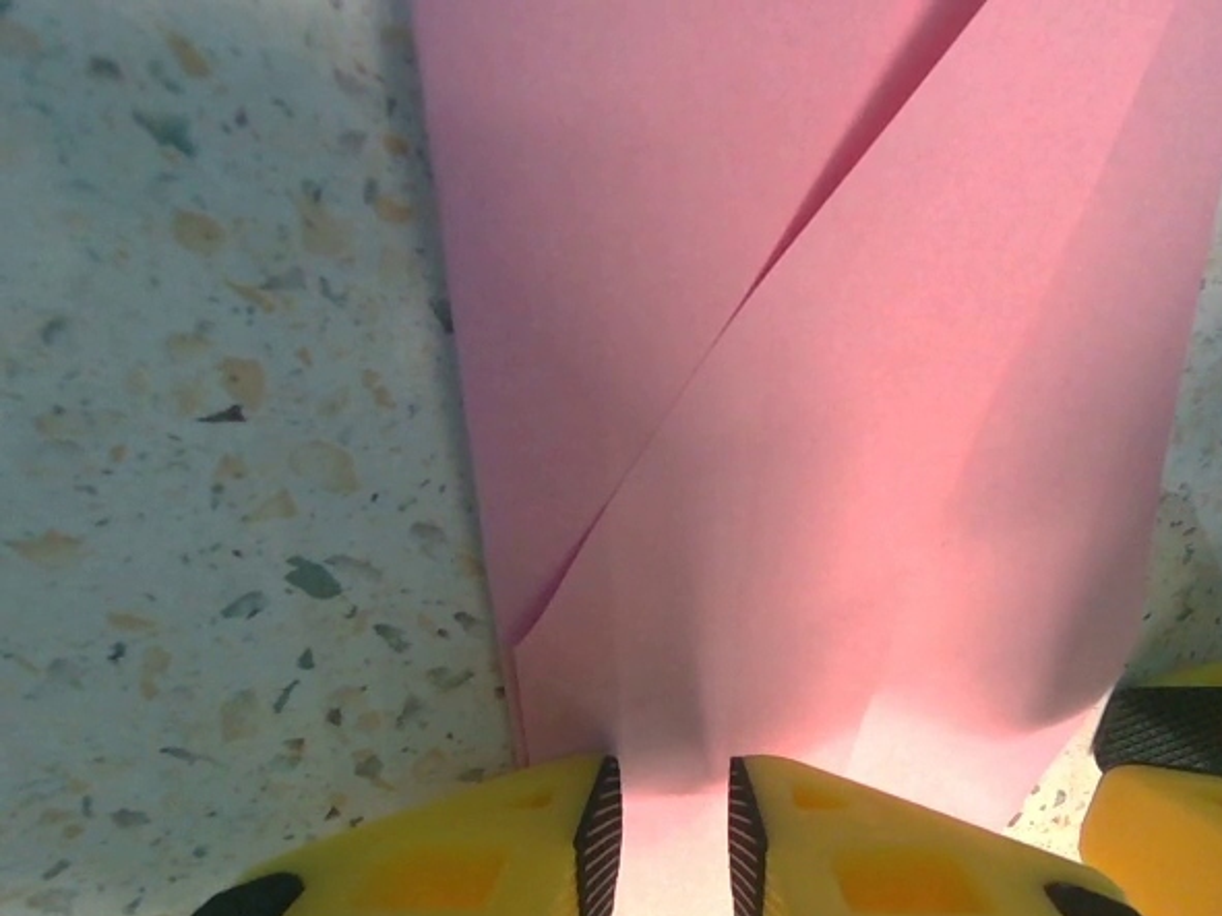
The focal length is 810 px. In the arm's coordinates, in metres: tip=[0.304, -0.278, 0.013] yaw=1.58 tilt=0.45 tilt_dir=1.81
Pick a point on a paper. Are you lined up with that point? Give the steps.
Paper: at (828, 414)
Where the gripper would land: (662, 775)
Offset right in the picture ≈ 0.019 m
Offset up in the picture ≈ 0.043 m
Picture right, in the arm's axes = (cos(yaw), sin(yaw)) = (cos(1.58), sin(1.58)) = (-0.009, 1.000)
Picture up, in the arm's axes = (-sin(yaw), cos(yaw)) = (-1.000, -0.009)
Move = offset right × picture right + offset up × picture up = 0.019 × (-0.009, 1.000) + 0.043 × (-1.000, -0.009) = (-0.043, 0.019) m
Target = tip + move = (0.304, -0.278) + (-0.043, 0.019) = (0.261, -0.259) m
Length of the move = √((-0.043)² + 0.019²) = 0.047 m
Lined up (within 0.02 m)? 0.047 ≥ 0.02, so no
